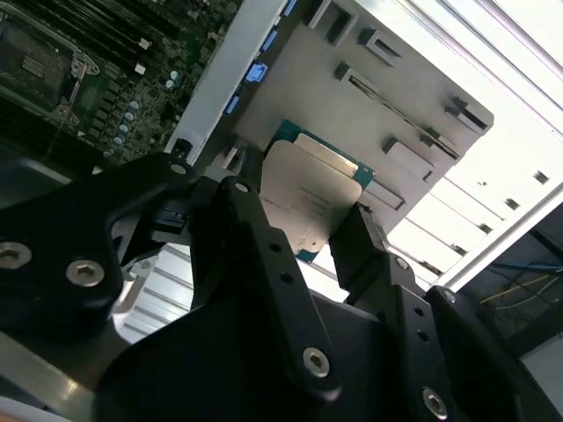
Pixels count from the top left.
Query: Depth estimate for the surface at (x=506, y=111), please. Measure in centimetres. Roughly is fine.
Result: 35 cm
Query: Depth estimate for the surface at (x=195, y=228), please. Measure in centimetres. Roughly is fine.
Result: 11 cm
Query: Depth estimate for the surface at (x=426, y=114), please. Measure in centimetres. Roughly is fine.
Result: 34 cm
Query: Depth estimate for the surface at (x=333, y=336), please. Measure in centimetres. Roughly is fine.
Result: 8 cm
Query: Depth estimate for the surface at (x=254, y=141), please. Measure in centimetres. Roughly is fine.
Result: 36 cm
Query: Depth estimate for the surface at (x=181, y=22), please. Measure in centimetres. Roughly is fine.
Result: 30 cm
